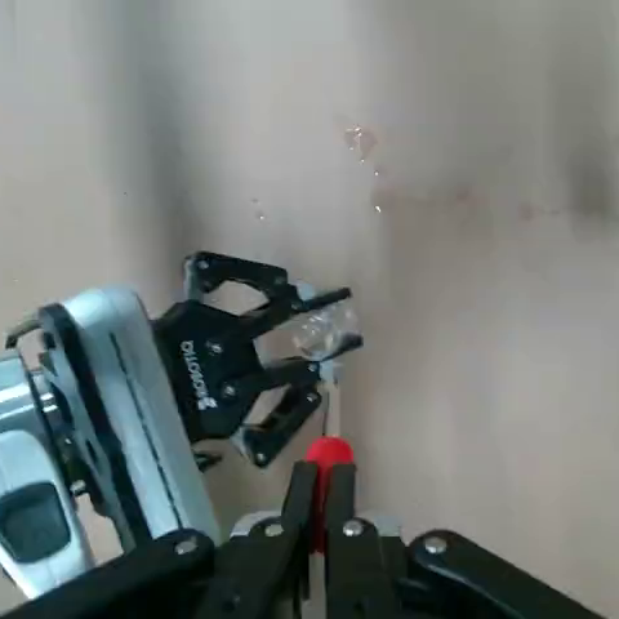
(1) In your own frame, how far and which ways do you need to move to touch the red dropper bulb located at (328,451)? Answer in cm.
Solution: right 0.0 centimeters, up 1.2 centimeters, back 0.1 centimeters
